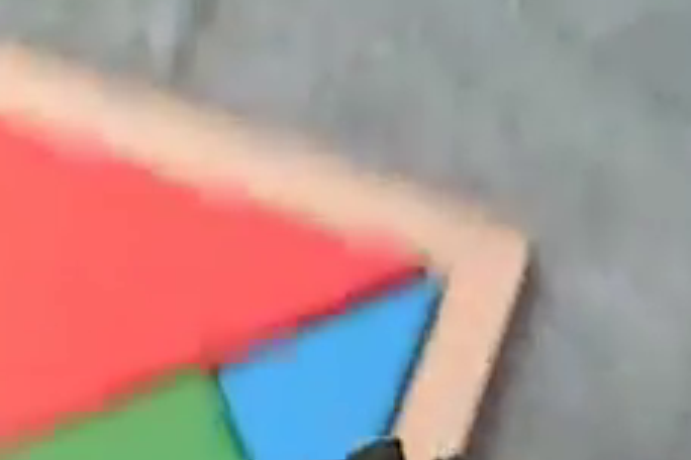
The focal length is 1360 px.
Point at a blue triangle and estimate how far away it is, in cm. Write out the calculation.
Position in the image: (325, 388)
Endpoints: (238, 435), (422, 336)
Apparent size = sqrt((422 - 238)**2 + (435 - 336)**2) = 209 px
Physical size ~ 2.9 cm
Distance = focal length * physical size / apparent size = 1360 * 2.9 / 209 = 18.9 cm
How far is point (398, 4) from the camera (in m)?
0.226
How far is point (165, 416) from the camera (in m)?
0.186
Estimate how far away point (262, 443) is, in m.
0.185
